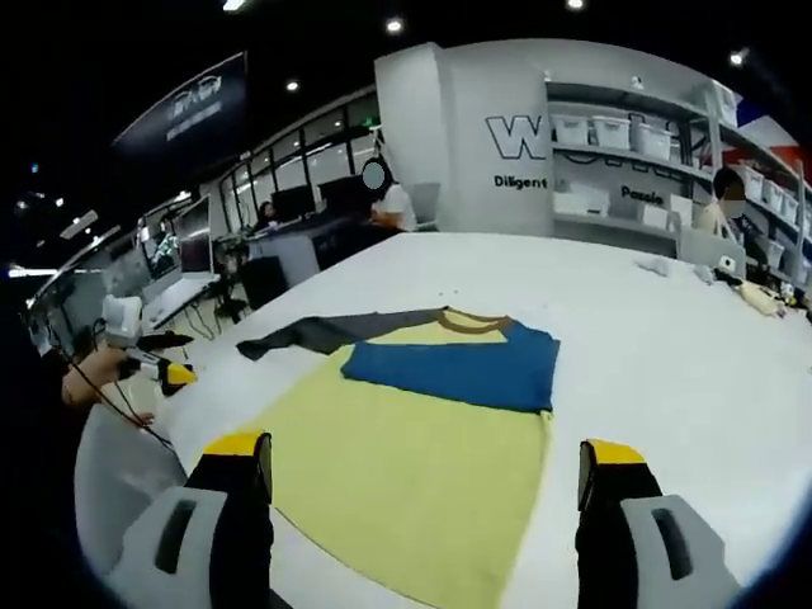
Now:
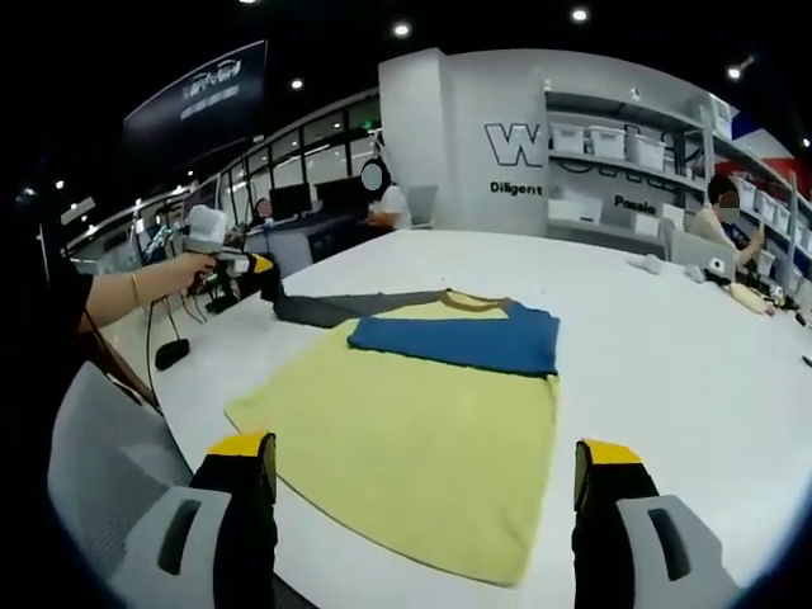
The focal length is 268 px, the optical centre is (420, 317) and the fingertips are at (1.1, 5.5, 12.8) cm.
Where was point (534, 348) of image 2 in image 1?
[530, 379]
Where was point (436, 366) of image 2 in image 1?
[429, 400]
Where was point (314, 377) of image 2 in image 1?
[310, 410]
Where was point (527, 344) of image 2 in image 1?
[523, 374]
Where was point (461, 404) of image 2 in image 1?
[451, 443]
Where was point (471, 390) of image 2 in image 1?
[463, 427]
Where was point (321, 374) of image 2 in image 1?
[317, 408]
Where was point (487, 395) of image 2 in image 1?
[479, 433]
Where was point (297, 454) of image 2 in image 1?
[293, 489]
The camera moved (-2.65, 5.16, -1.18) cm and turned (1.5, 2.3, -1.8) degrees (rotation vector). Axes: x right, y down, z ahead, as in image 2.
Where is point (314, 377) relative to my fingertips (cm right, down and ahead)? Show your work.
Same point in image 1: (310, 410)
Lens distortion: too large to triangulate
Estimated depth ≈ 33.2 cm
Right of the camera ≈ -14.2 cm
Down from the camera ≈ 8.0 cm
Offset = (right, down, depth) − fingertips = (-14.2, 8.0, 33.2) − (1.1, 5.5, 12.8) = (-15.3, 2.5, 20.4) cm
Between the fingers? no
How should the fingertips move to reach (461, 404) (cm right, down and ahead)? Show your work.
Same point in image 1: (451, 443)
Lens distortion: too large to triangulate
Estimated depth ≈ 27.8 cm
Right of the camera ≈ 4.4 cm
Down from the camera ≈ 9.4 cm
Offset = (right, down, depth) − fingertips = (4.4, 9.4, 27.8) − (1.1, 5.5, 12.8) = (3.3, 3.9, 15.0) cm
Between the fingers? no
